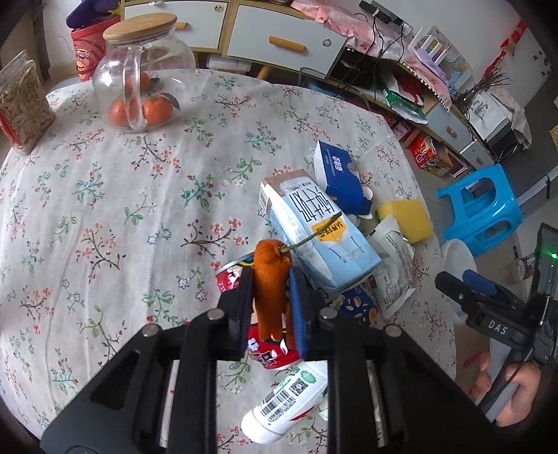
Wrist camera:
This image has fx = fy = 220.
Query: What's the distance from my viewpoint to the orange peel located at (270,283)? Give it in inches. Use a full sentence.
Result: Seen from the camera, the orange peel located at (270,283) lies at a depth of 4.3 inches.
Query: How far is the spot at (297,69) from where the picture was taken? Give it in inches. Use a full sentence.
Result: The spot at (297,69) has a depth from the camera of 24.2 inches.
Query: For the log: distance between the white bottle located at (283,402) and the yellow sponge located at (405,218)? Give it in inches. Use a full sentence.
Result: Measured in 3D, the distance from the white bottle located at (283,402) to the yellow sponge located at (405,218) is 9.6 inches.
